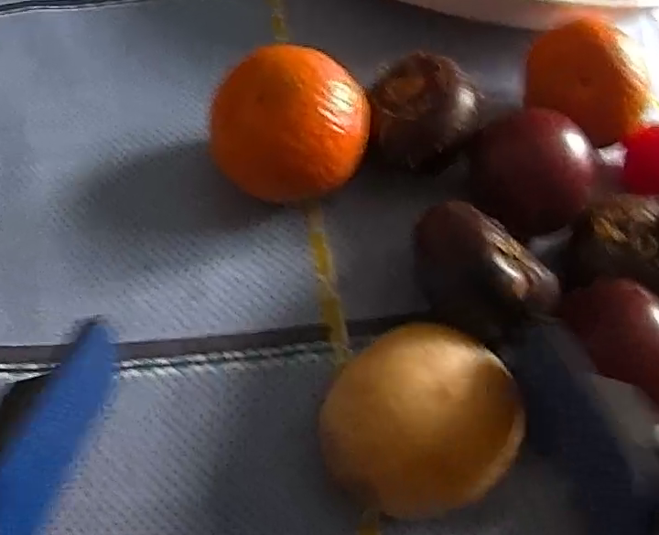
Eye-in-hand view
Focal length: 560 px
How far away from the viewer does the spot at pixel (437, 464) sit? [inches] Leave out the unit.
4.2
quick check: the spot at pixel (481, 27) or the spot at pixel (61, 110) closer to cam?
spot at pixel (61, 110)
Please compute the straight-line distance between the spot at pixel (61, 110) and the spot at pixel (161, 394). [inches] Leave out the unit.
4.5
